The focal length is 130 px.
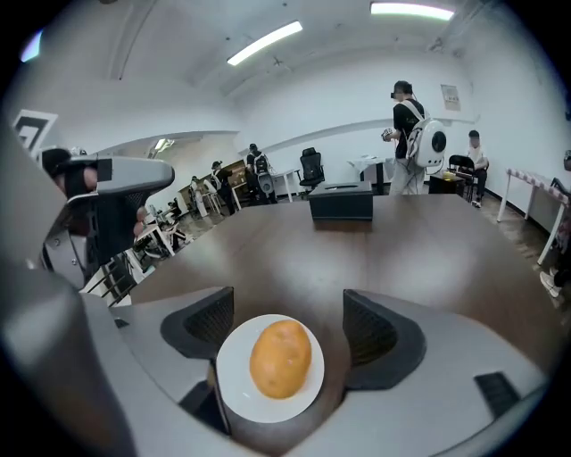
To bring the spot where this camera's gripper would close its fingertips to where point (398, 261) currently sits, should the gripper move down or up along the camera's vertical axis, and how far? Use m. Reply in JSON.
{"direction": "down", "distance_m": 0.027}

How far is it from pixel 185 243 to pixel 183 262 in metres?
3.344

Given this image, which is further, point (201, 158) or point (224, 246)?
point (201, 158)

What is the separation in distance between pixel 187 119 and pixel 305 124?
2690 mm

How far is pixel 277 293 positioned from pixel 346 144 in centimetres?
353.8

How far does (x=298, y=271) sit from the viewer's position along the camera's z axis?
303 millimetres

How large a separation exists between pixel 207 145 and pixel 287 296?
19.674 feet

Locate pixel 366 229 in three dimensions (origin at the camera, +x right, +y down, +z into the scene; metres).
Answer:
(0.229, 0.018, 0.362)

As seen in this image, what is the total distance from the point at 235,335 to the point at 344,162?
11.879 ft

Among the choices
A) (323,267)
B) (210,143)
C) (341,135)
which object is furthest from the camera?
(210,143)

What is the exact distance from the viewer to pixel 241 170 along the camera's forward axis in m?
4.279

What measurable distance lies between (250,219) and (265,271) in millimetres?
451

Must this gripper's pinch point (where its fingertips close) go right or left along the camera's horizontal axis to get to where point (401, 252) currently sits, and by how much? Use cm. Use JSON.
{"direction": "right", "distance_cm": 26.5}

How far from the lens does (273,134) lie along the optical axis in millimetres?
3328

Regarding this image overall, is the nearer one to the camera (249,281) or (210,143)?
(249,281)

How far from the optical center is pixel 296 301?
236 millimetres

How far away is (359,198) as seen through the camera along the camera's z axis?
14.91 inches

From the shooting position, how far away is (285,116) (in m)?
2.967

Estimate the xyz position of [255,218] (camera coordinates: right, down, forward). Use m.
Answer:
(-0.170, -0.030, 0.716)

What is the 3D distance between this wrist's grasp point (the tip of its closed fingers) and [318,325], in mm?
145

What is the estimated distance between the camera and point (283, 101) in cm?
276.1

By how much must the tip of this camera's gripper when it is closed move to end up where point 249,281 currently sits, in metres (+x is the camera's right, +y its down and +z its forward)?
(-0.087, 0.090, 0.208)

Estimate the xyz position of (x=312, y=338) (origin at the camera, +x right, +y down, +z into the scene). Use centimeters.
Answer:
(3.5, 15.8, 15.2)

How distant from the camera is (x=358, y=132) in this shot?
2.551 m

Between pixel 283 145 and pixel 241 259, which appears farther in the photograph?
pixel 283 145

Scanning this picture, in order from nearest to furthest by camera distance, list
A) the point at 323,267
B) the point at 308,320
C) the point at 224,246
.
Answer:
the point at 308,320 → the point at 323,267 → the point at 224,246

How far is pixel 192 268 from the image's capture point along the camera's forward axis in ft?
1.417
